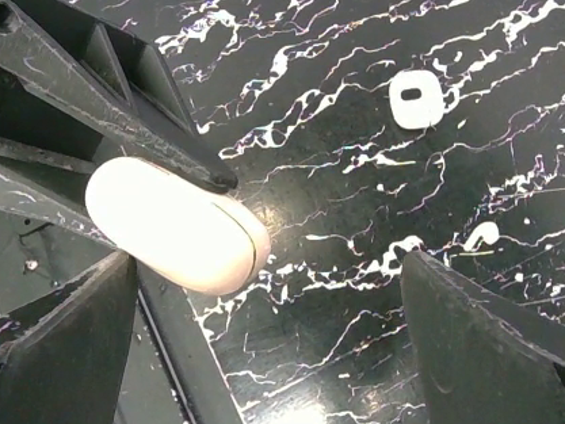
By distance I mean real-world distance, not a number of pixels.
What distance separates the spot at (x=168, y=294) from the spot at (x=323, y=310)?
about 13.8 cm
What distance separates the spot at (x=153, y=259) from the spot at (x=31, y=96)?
about 9.2 cm
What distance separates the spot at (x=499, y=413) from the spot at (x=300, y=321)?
about 37.3 cm
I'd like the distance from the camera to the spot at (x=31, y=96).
about 18.7 cm
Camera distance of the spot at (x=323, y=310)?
about 45.4 cm
